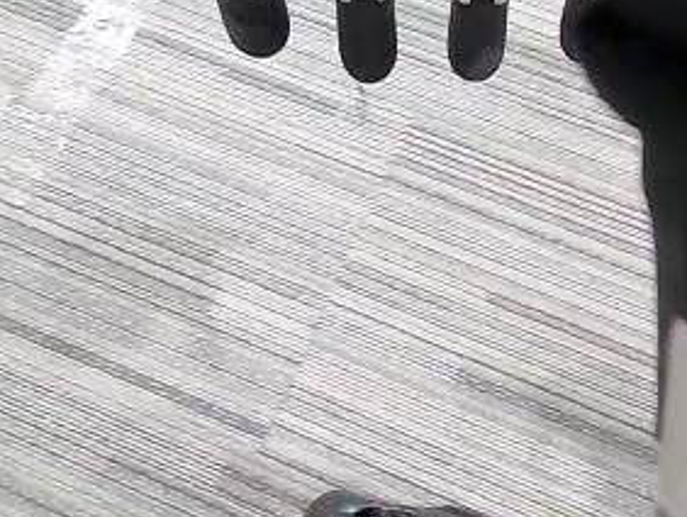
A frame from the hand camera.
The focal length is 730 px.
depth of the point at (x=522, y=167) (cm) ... 62.5
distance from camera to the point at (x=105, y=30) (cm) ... 70.4
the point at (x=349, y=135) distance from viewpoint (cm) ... 65.3
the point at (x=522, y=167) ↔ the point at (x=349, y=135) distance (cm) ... 15.5
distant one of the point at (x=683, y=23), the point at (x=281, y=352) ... point at (x=281, y=352)
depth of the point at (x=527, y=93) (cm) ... 64.5
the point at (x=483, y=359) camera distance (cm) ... 58.1
